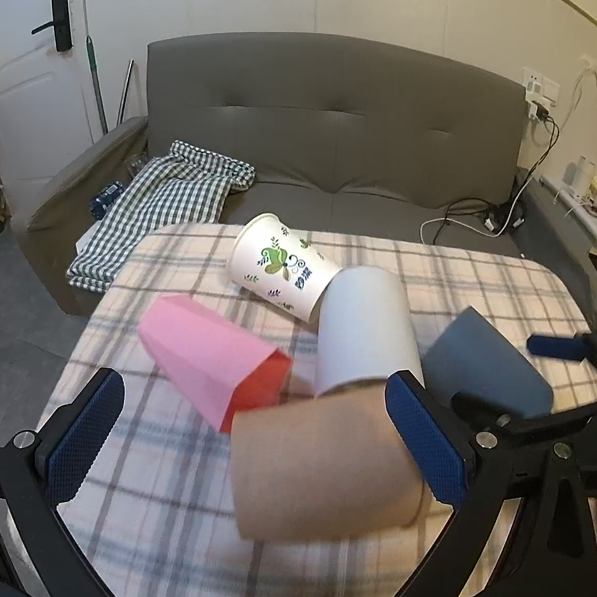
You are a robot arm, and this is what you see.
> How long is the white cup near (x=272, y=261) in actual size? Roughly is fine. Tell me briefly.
Probably 0.08 metres.
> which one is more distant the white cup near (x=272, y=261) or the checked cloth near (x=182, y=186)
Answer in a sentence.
It would be the checked cloth.
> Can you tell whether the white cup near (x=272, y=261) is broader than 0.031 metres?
Yep
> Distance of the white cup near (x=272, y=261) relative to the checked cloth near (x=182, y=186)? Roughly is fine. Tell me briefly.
Approximately 0.57 metres.
